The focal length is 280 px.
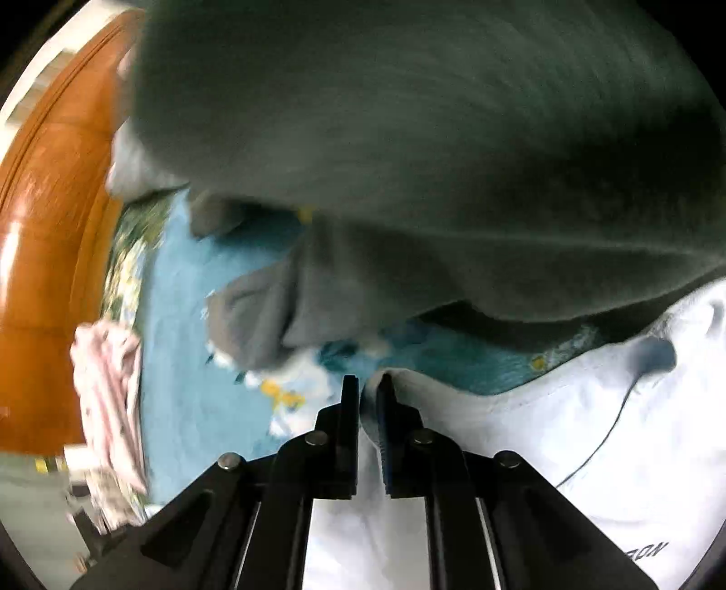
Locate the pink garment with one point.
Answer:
(109, 386)

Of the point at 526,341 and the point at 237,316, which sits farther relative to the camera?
the point at 237,316

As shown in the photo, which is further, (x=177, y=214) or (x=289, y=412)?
(x=177, y=214)

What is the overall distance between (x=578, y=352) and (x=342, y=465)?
12.2 centimetres

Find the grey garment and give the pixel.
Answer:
[431,136]

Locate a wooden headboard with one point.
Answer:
(41, 227)

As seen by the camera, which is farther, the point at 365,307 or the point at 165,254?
the point at 165,254

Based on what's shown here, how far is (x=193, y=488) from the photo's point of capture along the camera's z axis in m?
0.052

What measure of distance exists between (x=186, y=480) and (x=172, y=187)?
46.5cm

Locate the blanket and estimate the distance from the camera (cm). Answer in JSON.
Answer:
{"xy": [182, 318], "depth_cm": 27.7}

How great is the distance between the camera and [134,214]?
0.497 meters

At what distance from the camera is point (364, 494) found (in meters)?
0.136

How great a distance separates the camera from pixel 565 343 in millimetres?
112

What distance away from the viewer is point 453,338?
14.0cm

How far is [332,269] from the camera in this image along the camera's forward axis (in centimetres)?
11.2

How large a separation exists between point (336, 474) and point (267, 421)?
14.5 cm

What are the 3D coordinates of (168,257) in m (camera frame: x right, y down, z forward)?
(-0.279, -0.074, 0.326)

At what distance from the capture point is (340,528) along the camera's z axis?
0.141 meters

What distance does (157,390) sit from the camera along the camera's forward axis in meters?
0.297

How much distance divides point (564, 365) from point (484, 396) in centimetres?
4.5

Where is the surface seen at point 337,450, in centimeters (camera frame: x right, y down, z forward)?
(-0.7, 4.3, 7.6)
